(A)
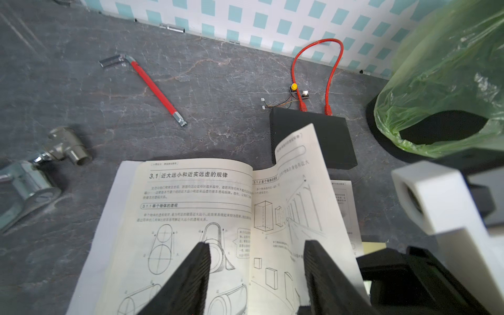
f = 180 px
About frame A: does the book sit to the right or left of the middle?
Left
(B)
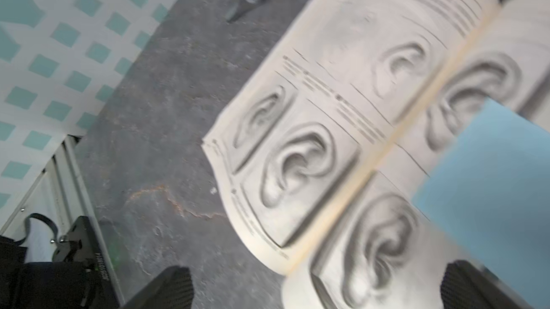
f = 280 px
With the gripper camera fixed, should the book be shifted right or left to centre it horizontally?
Left
